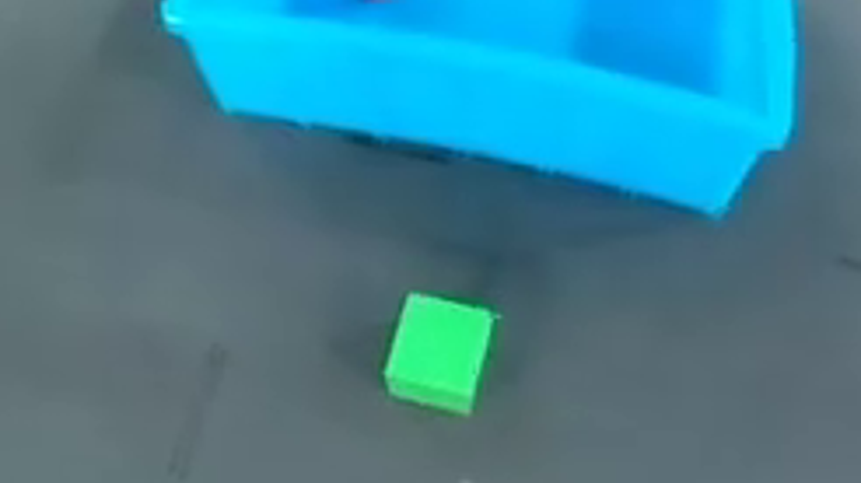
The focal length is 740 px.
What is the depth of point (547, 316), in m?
0.272
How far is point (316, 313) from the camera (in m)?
0.283
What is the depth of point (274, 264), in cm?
29.0
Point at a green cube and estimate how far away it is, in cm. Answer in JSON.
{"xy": [439, 348], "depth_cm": 24.4}
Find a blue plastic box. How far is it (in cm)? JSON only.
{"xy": [596, 33], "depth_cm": 30.4}
